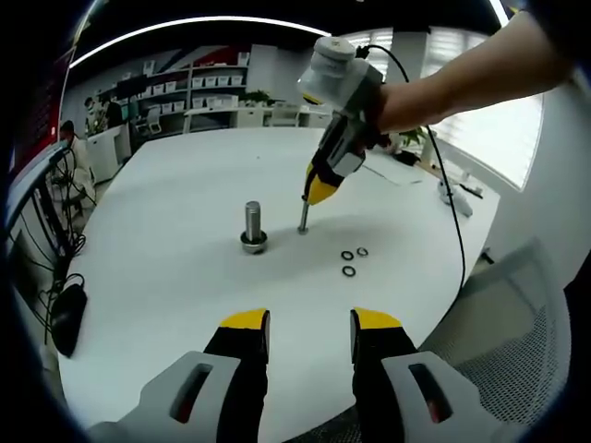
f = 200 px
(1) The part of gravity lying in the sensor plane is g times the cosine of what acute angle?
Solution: Approx. 36 degrees
